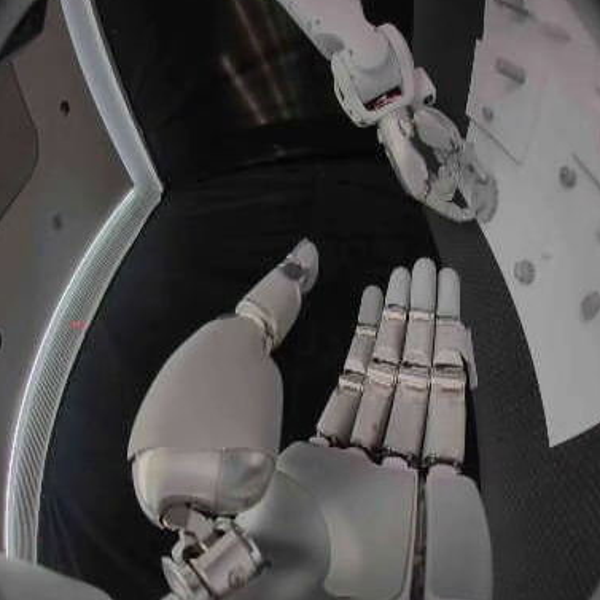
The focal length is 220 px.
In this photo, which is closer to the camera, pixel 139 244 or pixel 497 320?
pixel 497 320

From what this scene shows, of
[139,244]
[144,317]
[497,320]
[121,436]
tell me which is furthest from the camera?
[139,244]

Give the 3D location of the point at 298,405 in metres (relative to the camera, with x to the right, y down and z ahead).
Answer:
(-0.005, 0.232, 0.574)

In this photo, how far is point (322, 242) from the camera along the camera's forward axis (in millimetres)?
916

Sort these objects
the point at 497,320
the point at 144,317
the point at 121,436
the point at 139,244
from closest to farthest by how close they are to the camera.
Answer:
the point at 497,320 < the point at 121,436 < the point at 144,317 < the point at 139,244

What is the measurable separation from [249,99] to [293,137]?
0.344 meters

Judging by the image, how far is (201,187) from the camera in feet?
4.511

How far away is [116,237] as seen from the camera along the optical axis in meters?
1.017

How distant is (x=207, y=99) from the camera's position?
104.6 centimetres

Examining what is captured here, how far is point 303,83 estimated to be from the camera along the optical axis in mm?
1030

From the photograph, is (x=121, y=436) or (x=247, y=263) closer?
(x=121, y=436)

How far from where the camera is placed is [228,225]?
106.8cm

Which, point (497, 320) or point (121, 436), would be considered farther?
point (121, 436)

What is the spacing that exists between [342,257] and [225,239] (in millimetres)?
558

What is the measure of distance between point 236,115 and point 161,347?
1.149 meters

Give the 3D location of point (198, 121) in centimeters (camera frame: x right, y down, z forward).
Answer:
(-64.2, -91.5, 113.4)

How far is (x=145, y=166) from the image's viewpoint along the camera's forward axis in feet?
3.881

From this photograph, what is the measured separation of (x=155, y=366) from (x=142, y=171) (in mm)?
1159

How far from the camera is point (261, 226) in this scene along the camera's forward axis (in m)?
1.024

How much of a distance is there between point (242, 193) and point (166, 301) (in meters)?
0.694

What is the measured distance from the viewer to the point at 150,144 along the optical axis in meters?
1.158

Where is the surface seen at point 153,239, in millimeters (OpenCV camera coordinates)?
(-862, -299, 1105)

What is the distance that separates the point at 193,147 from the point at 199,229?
584 millimetres
